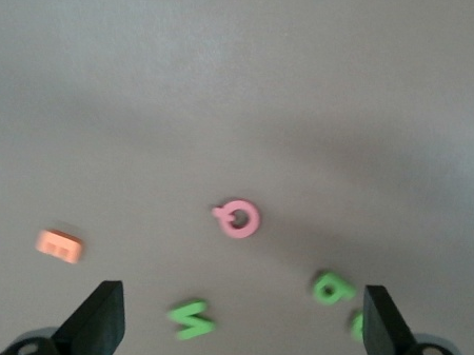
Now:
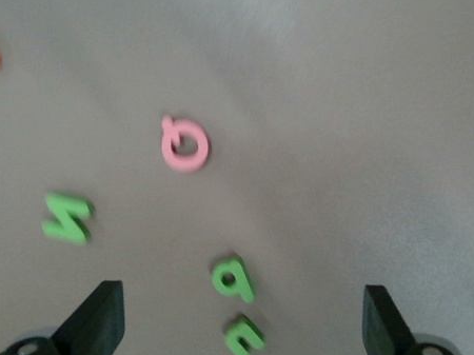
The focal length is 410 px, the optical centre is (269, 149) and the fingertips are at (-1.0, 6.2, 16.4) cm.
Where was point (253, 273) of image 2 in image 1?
[343, 274]
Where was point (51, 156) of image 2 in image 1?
[153, 284]
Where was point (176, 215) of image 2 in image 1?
[263, 269]
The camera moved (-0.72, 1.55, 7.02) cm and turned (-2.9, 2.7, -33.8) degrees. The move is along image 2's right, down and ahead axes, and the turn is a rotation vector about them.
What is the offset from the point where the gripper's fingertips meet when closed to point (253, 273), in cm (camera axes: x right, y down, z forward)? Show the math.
Match in image 1: (343, 274)
Lens distortion: small
With the camera's turn undone = (343, 274) rotated by (2.9, -2.7, 33.8) degrees = (249, 266)
Shift in y = 266 - 273 = -7 px, too small to triangulate
Estimated depth ≈ 29.9 cm
Right of the camera = (x - centre x) * depth / focal length = (253 - 269) * 29.9 / 410 = -1.2 cm
Down from the camera = (y - centre y) * depth / focal length = (273 - 149) * 29.9 / 410 = 9.0 cm
From the fingertips = (right, down, depth) - fingertips = (-1.2, 9.0, 29.9) - (-1.0, 6.2, 16.4) = (-0.2, 2.8, 13.5) cm
Between the fingers? no
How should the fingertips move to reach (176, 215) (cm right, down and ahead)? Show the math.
Match in image 1: (263, 269)
Lens distortion: small
With the camera's turn undone = (263, 269) rotated by (2.9, -2.7, 33.8) degrees = (185, 220)
Shift in x = 185 - 176 = 9 px, too small to triangulate
Estimated depth ≈ 29.5 cm
Right of the camera = (x - centre x) * depth / focal length = (176 - 269) * 29.5 / 410 = -6.7 cm
Down from the camera = (y - centre y) * depth / focal length = (215 - 149) * 29.5 / 410 = 4.7 cm
From the fingertips = (right, down, depth) - fingertips = (-6.7, 4.7, 29.5) - (-1.0, 6.2, 16.4) = (-5.7, -1.5, 13.1) cm
Between the fingers? no
